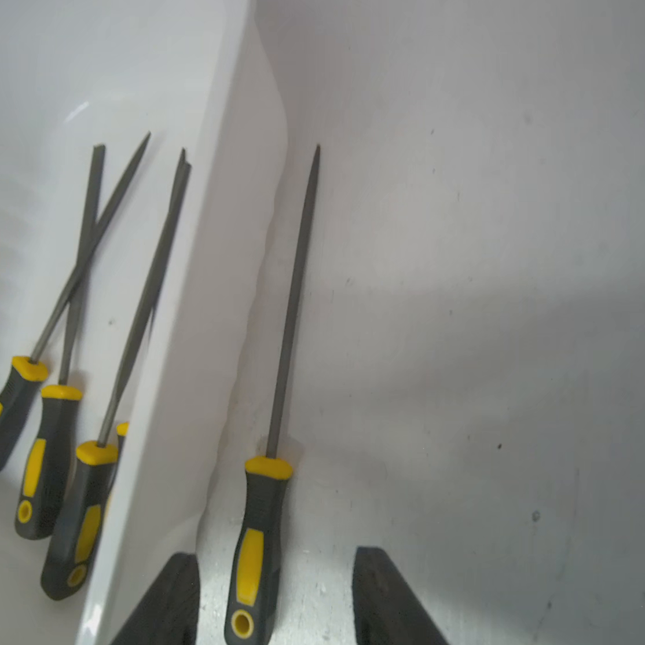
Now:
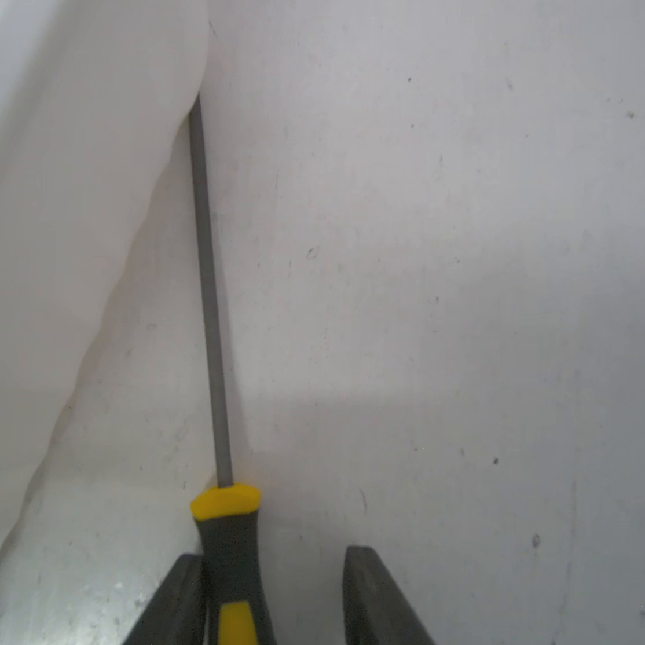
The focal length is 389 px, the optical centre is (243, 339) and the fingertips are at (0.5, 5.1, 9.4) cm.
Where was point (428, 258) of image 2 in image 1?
[443, 280]
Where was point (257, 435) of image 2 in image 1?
[306, 416]
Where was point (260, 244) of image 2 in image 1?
[311, 277]
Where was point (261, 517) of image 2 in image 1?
[300, 476]
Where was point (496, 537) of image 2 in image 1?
[497, 508]
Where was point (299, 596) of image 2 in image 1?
[333, 532]
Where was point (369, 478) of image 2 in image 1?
[388, 453]
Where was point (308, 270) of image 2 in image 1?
[346, 295]
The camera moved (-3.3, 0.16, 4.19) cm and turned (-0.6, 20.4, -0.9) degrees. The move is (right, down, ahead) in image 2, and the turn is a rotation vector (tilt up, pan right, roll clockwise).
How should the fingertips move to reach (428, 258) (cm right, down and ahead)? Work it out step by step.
Same point in image 1: (443, 280)
Lens distortion: small
With the camera's turn undone = (443, 280) rotated by (0.6, -20.4, 0.9) degrees = (290, 284)
Parallax in x = 290 - 428 = -138 px
Pixels from centre = 290 - 243 = 47 px
Depth = (focal length * move right - pixels from centre * move ahead) / parallax = (389 * (-3.3) - 47 * 4.19) / (-138) = (-1283.7 - 196.93) / (-138) = -1480.63 / (-138) = 10.7 cm
Right of the camera = (x - centre x) * depth / focal length = (428 - 243) * 10.7 / 389 = 5.1 cm
Down from the camera = (y - centre y) * depth / focal length = (258 - 339) * 10.7 / 389 = -2.2 cm
Offset = (right, down, depth) - fingertips = (5.1, -2.2, 10.7) - (0.5, 5.1, 9.4) = (4.6, -7.3, 1.3) cm
If I closed now, would that point be between the fingertips? no
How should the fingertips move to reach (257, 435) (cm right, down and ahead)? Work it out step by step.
Same point in image 1: (306, 416)
Lens distortion: small
With the camera's turn undone = (306, 416) rotated by (0.6, -20.4, 0.9) degrees = (165, 412)
Parallax in x = 165 - 257 = -92 px
Pixels from centre = 165 - 243 = -78 px
Depth = (focal length * move right - pixels from centre * move ahead) / parallax = (389 * (-3.3) - (-78) * 4.19) / (-92) = (-1283.7 - (-326.82)) / (-92) = -956.88 / (-92) = 10.4 cm
Right of the camera ~ 0.4 cm
Down from the camera ~ 2.4 cm
Offset = (right, down, depth) - fingertips = (0.4, 2.4, 10.4) - (0.5, 5.1, 9.4) = (-0.1, -2.7, 1.0) cm
If I closed now, would that point be between the fingertips? no
